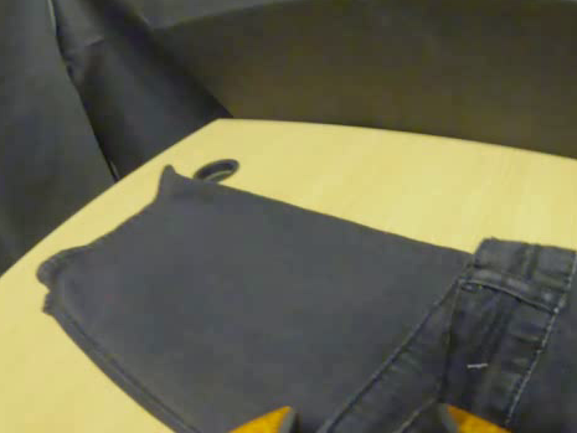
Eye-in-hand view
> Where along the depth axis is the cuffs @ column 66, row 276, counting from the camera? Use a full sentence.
The cuffs @ column 66, row 276 have a depth from the camera of 300 millimetres.
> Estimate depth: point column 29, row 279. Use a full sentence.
The camera sees point column 29, row 279 at a depth of 339 millimetres.
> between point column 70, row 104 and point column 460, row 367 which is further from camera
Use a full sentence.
Of the two, point column 70, row 104 and point column 460, row 367, the farther is point column 70, row 104.
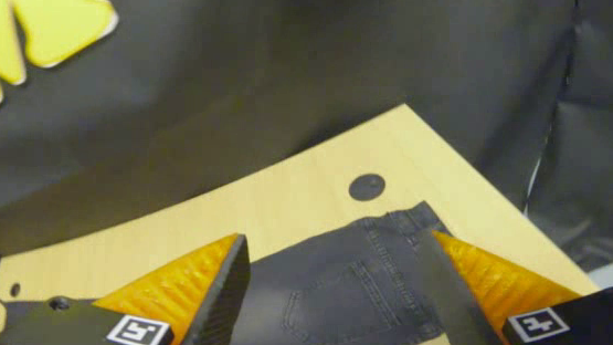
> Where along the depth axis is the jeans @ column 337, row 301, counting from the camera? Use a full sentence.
The jeans @ column 337, row 301 have a depth from the camera of 383 millimetres.
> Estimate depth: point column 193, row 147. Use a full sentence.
The camera sees point column 193, row 147 at a depth of 541 millimetres.
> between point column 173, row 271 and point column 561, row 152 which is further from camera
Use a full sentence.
Of the two, point column 173, row 271 and point column 561, row 152, the farther is point column 561, row 152.
